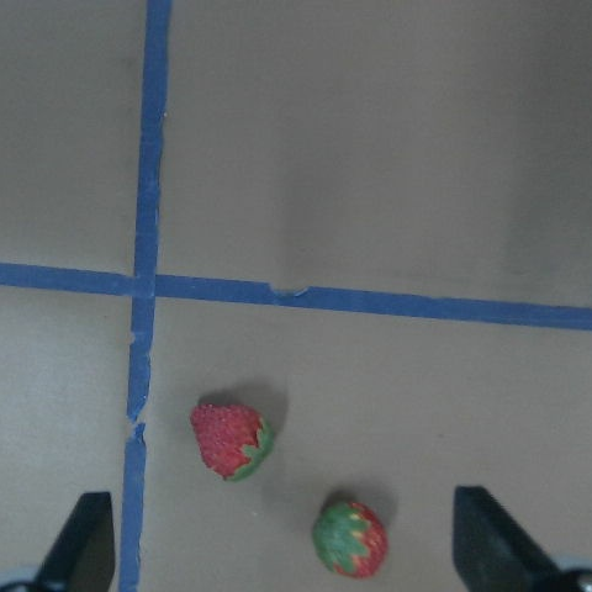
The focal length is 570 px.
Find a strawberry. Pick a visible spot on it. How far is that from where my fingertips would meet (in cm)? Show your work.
Where the fingertips would meet: at (279, 503), depth ≈ 16.0 cm
Strawberry: at (232, 434), depth ≈ 23.4 cm
Forward = object depth − fingertip depth = 23.4 − 16.0 = 7.4 cm
Right of the fingertips ≈ -1.4 cm
Down from the fingertips ≈ -0.2 cm
Straight-line distance = √(forward² + right² + down²) = √(7.4² + (-1.4)² + (-0.2)²) = 7.5 cm
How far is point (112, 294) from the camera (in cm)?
24.8
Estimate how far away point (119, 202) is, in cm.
24.1
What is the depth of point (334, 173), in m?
0.24
